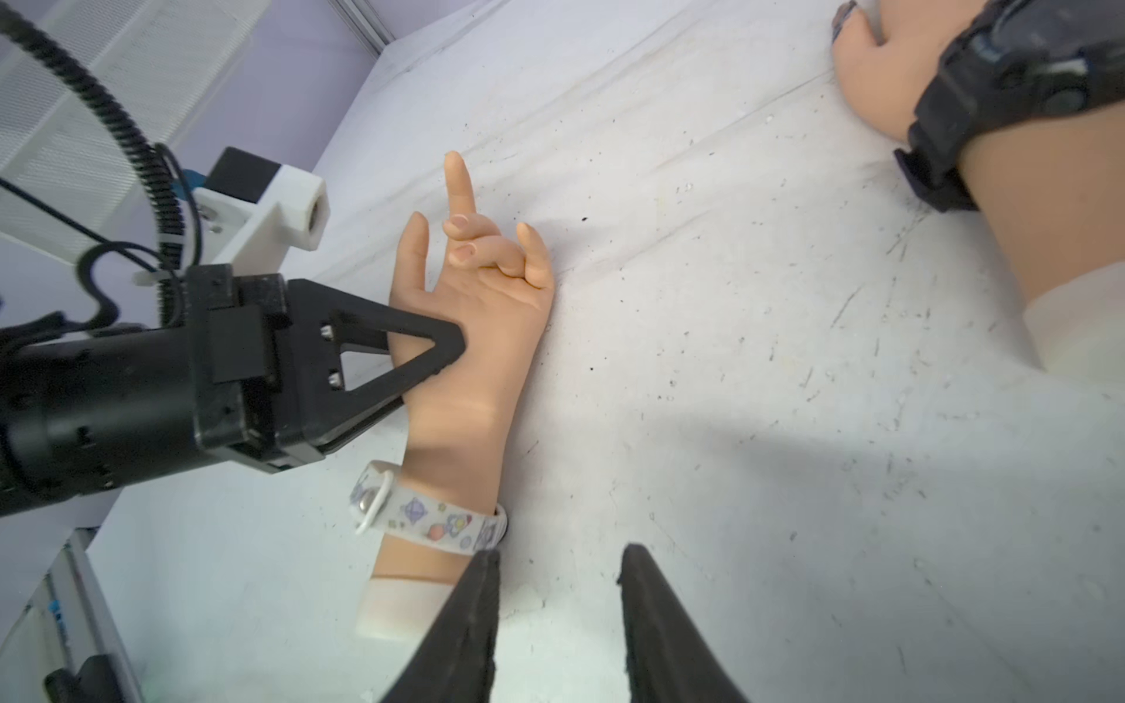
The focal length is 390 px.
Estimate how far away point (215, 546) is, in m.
0.304
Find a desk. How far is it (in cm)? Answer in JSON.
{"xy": [730, 365], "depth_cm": 17.7}
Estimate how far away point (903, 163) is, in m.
0.164
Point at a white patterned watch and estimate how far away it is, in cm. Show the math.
Location: (439, 522)
Edge pixels: (351, 493), (507, 527)
Size in pixels = √((507 − 351)² + (527 − 493)²) = 160 px
True size ≈ 6.7 cm
Distance from the camera = focal length × true size ÷ size in pixels = 390 × 6.7 ÷ 160 = 16.3 cm
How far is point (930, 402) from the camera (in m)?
0.140
